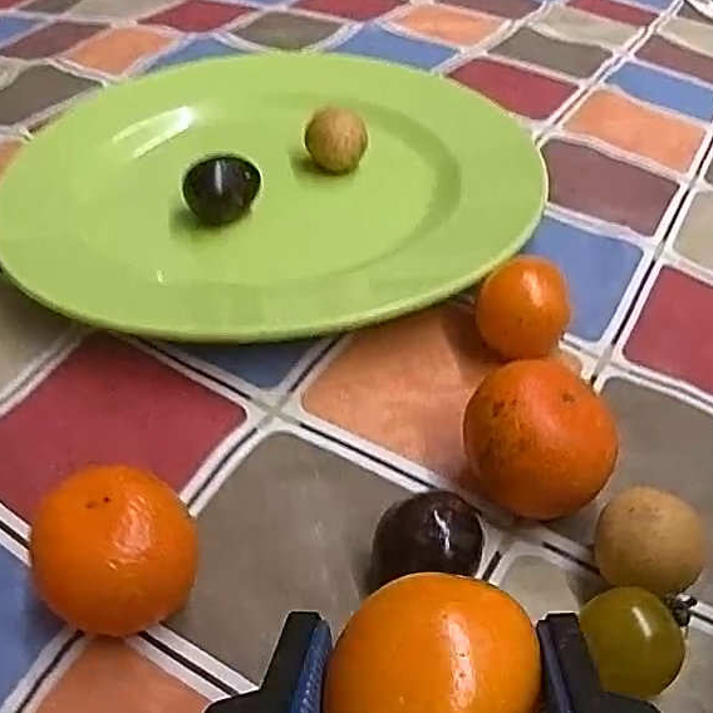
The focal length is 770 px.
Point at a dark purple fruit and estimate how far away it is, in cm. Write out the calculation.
Pixel: (431, 537)
Edge pixels: (372, 545), (483, 528)
Size in the image = √((483 − 372)² + (545 − 528)²) = 112 px
Physical size ≈ 2.6 cm
Distance = focal length × physical size ÷ size in the image = 770 × 2.6 ÷ 112 = 17.9 cm
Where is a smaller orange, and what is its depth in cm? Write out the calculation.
Pixel: (522, 305)
Edge pixels: (475, 317), (569, 300)
Size in the image = √((569 − 475)² + (317 − 300)²) = 96 px
Physical size ≈ 3.0 cm
Distance = focal length × physical size ÷ size in the image = 770 × 3.0 ÷ 96 = 24.1 cm
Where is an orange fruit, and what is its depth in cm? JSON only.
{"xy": [434, 692], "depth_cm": 9.8}
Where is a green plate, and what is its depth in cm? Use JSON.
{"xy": [391, 215], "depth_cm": 28.4}
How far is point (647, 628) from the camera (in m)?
0.157
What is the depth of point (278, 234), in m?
0.273
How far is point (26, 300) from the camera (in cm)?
24.7
